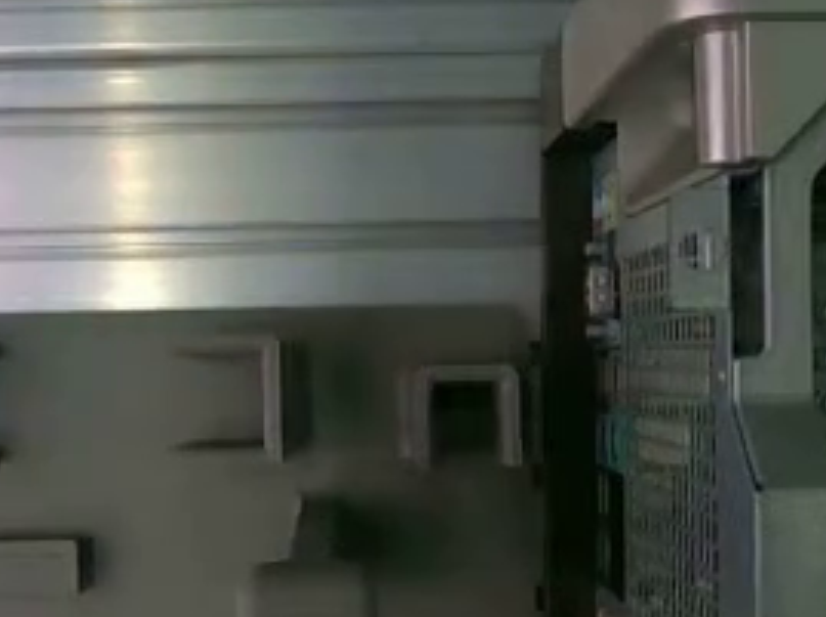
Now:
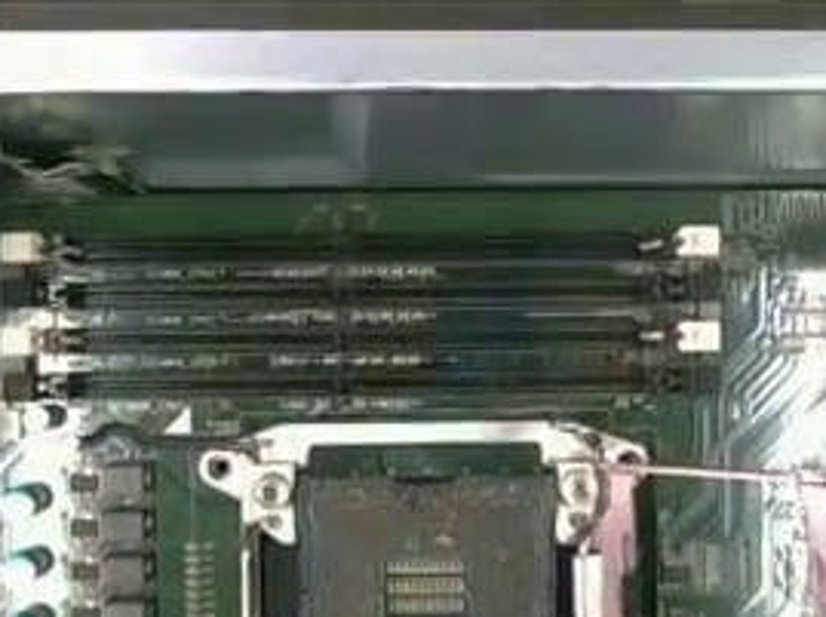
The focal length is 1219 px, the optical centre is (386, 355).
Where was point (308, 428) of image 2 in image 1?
out of view
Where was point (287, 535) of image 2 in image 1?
out of view
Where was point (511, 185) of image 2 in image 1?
out of view
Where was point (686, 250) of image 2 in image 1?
out of view
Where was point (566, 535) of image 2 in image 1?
out of view
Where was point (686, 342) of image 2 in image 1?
out of view
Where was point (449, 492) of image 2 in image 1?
out of view
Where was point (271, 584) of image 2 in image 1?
out of view
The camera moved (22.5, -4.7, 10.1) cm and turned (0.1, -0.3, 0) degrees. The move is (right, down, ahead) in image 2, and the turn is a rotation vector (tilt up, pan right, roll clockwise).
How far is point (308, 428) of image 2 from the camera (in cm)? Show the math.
In image 1: out of view, so can't triangulate
Depth by eye: about 28.0 cm
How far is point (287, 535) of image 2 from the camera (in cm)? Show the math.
In image 1: out of view, so can't triangulate
Depth by eye: about 27.9 cm
